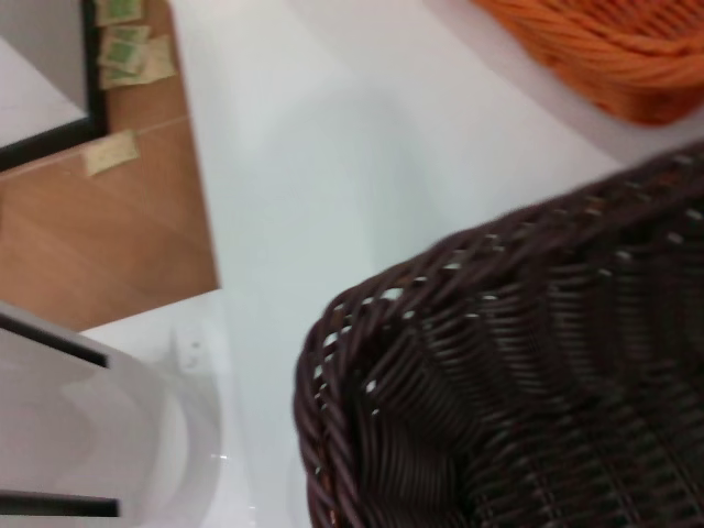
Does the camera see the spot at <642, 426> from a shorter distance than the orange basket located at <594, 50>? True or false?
false
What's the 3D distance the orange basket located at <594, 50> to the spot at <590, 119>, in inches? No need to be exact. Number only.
4
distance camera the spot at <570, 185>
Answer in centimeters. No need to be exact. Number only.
29
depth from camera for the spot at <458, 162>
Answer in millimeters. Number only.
311
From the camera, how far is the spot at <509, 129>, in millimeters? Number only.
311
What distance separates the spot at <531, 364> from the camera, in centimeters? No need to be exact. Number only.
23
